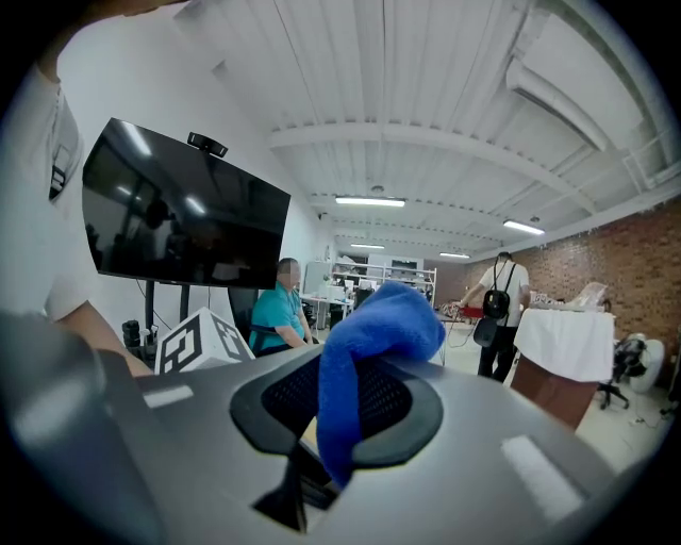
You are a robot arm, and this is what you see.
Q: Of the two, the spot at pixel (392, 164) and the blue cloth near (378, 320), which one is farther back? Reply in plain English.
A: The spot at pixel (392, 164) is further away.
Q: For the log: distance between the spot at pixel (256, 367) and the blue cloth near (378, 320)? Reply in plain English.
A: It comes to 0.07 m.
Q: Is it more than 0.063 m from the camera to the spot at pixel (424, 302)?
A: yes
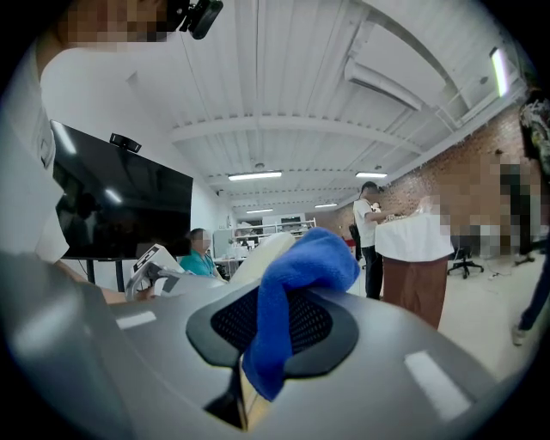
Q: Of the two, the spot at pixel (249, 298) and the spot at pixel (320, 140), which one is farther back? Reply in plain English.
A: The spot at pixel (320, 140) is further away.
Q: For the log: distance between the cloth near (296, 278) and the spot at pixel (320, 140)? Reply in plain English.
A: It comes to 2.96 m.
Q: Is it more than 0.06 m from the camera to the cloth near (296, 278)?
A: yes
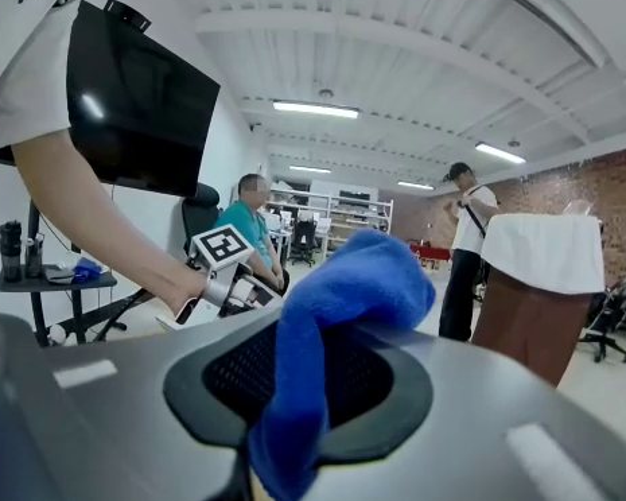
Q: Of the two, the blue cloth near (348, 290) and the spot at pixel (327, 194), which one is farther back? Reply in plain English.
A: The spot at pixel (327, 194) is further away.
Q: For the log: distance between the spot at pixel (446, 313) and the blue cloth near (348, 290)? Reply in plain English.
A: It comes to 1.82 m.
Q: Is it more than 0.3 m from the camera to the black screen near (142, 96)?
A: yes
